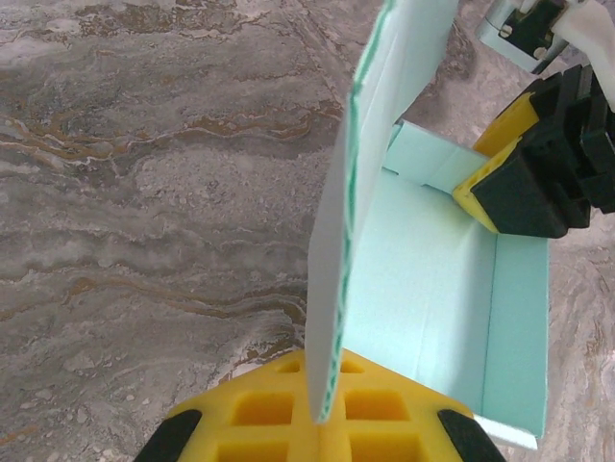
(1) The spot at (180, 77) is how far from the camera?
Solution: ~0.245m
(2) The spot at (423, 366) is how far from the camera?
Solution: ~0.212m
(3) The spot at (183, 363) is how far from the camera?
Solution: ~0.176m
